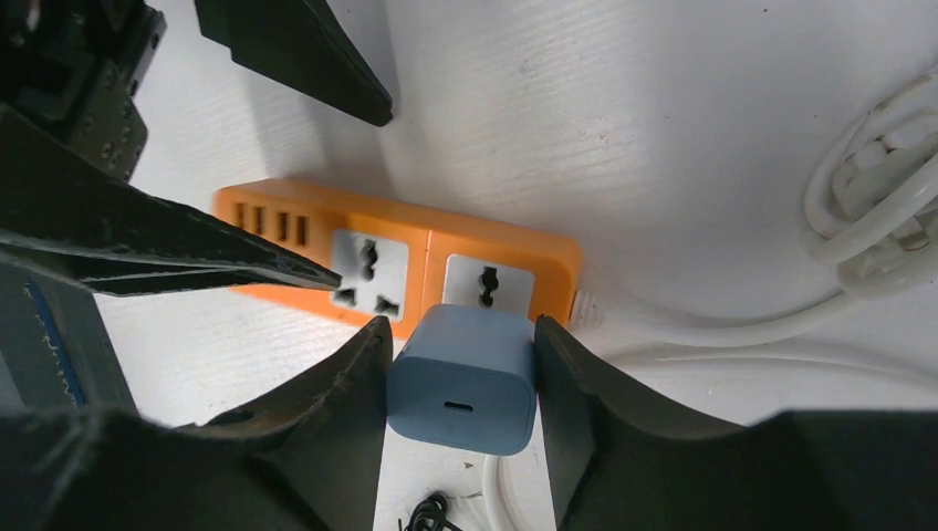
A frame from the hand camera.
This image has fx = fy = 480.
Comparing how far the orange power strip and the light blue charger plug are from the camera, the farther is the orange power strip.
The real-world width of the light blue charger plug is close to 4 cm.
